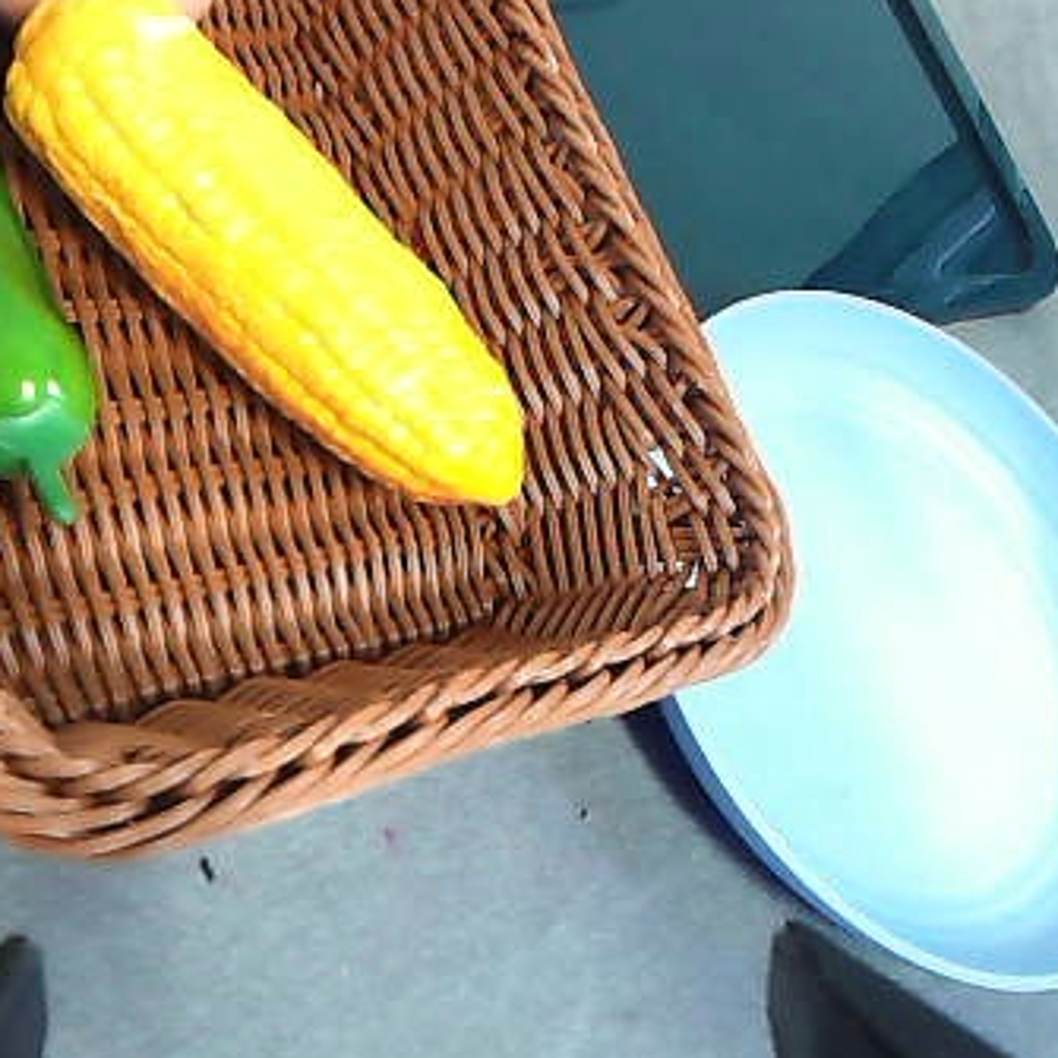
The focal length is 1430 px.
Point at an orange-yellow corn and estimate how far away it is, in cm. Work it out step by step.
Location: (187, 165)
Edge pixels: (37, 9), (504, 502)
Apparent size = √((504 − 37)² + (502 − 9)²) = 679 px
True size ≈ 14.2 cm
Depth = focal length × true size / apparent size = 1430 × 14.2 / 679 = 29.9 cm
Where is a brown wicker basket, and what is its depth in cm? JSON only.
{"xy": [257, 636], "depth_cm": 31.7}
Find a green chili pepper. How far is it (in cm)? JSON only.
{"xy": [4, 393], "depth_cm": 26.7}
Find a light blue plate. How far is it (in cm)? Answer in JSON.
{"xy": [961, 756], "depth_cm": 41.2}
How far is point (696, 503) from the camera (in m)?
0.327
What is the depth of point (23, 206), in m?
0.328
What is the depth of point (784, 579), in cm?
31.7
